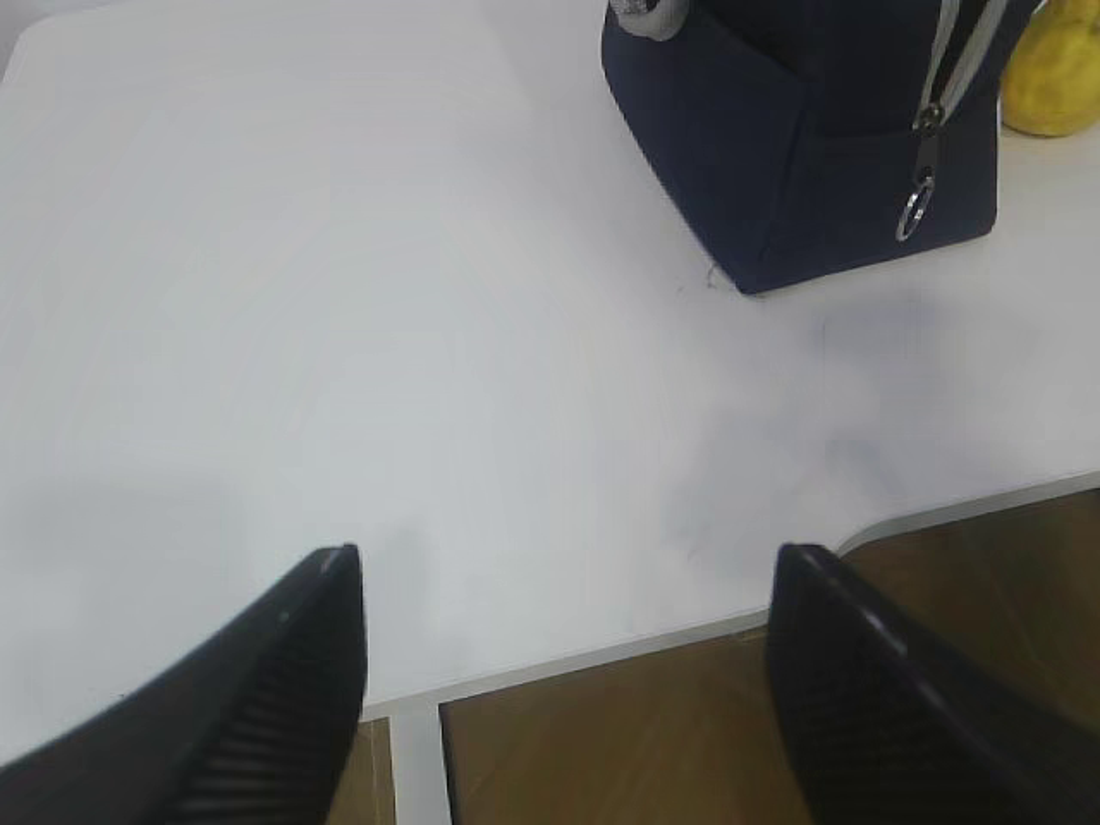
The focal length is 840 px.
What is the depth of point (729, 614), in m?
0.340
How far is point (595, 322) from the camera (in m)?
0.436
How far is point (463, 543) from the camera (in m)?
0.369
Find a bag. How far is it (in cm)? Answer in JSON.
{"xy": [810, 155], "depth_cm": 35.3}
